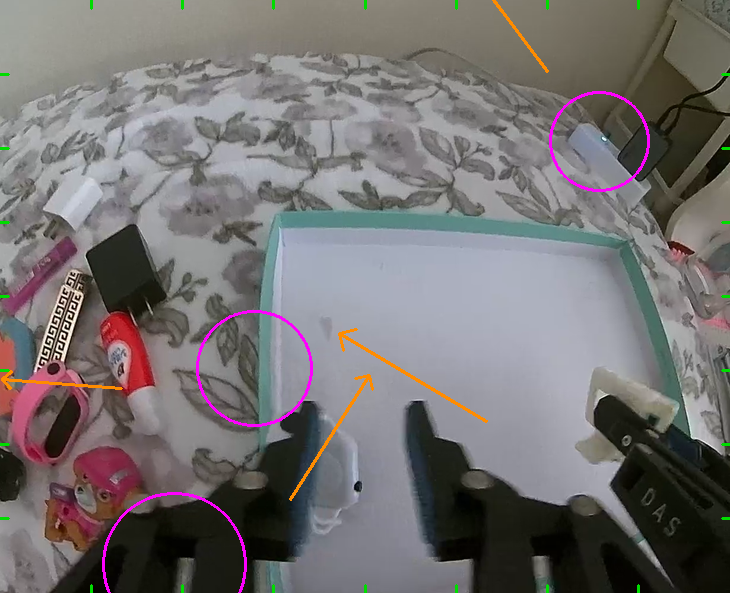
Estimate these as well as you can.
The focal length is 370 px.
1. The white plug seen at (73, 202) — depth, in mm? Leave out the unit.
218
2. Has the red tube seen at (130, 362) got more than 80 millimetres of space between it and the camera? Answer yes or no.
Yes.
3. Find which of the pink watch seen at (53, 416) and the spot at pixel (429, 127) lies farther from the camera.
spot at pixel (429, 127)
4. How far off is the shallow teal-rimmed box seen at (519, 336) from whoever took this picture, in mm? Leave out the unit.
232
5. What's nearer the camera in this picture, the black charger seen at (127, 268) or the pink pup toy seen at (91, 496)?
pink pup toy
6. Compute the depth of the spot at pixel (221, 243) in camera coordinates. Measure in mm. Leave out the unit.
241
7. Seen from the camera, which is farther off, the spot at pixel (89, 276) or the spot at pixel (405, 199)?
spot at pixel (405, 199)
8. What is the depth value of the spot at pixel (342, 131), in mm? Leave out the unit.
315
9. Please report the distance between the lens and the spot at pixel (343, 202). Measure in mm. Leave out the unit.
272
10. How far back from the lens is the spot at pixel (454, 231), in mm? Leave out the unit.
249
